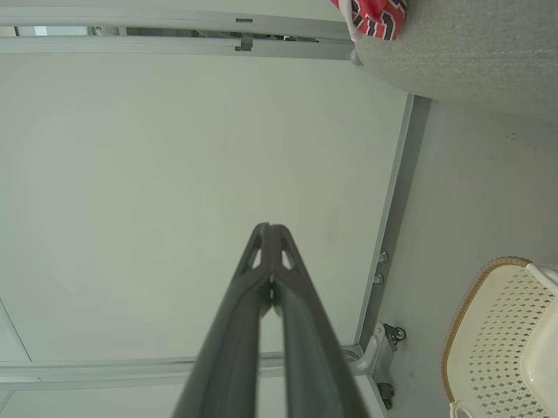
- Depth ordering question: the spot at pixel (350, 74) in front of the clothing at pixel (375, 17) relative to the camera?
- no
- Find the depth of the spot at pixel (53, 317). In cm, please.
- Around 84.7 cm.
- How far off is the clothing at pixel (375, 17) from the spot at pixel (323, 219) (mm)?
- About 618 mm.
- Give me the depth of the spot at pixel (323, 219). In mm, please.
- Its depth is about 824 mm.
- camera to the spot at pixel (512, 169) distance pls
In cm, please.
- The spot at pixel (512, 169) sits about 52.3 cm away.
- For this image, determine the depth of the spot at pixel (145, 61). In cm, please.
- About 60.4 cm from the camera.
